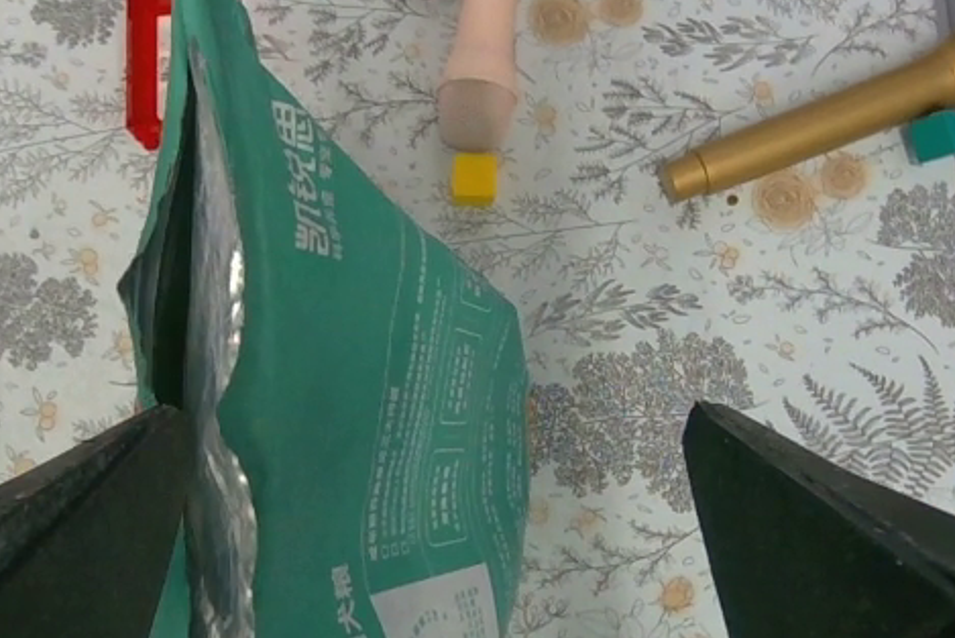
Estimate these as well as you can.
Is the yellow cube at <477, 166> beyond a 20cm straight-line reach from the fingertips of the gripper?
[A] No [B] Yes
B
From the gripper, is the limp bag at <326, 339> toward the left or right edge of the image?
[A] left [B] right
A
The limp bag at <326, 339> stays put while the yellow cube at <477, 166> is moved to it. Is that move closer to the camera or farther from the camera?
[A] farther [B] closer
B
